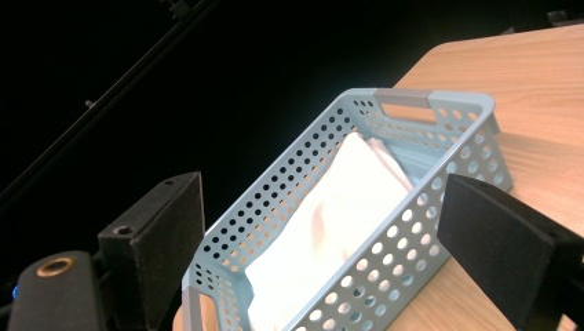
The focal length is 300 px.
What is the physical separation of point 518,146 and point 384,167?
0.118m

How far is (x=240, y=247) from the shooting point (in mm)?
385

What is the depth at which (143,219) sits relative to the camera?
68 mm

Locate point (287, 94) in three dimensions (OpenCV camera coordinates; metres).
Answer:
(-0.014, -0.230, 0.975)

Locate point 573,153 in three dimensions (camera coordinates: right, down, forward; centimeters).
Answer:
(22.0, -0.9, 23.3)

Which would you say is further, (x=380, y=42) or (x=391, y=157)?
(x=380, y=42)

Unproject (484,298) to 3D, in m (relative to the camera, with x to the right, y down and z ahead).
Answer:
(0.132, 0.092, 0.204)

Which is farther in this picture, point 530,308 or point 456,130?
point 456,130

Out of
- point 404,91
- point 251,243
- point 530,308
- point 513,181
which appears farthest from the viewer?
point 251,243

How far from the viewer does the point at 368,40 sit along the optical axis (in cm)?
102.2

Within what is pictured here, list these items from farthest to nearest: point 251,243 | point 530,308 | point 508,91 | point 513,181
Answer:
point 251,243, point 508,91, point 513,181, point 530,308

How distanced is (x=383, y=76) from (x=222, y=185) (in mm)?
688

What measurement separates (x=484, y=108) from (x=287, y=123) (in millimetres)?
817

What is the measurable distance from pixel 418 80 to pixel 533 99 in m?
0.182

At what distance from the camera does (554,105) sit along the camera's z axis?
0.895 ft

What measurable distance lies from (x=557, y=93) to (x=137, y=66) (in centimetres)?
88.1

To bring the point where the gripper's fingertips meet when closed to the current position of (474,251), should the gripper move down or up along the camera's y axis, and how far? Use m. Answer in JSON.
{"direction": "down", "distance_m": 0.018}

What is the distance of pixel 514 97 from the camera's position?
1.016 ft

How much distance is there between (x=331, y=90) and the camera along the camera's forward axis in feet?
3.358

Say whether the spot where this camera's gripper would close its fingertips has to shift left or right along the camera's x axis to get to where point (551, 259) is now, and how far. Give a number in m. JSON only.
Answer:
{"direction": "right", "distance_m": 0.043}

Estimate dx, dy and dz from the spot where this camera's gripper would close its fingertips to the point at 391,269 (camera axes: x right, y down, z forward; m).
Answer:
(0.063, 0.068, 0.101)

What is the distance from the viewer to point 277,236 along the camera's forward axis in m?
0.397

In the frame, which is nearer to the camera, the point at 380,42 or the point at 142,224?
the point at 142,224

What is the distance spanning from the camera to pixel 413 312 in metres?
0.229

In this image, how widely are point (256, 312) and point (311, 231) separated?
104mm

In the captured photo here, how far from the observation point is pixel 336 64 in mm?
1005

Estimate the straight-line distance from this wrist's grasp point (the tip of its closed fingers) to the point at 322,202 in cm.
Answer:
20.6
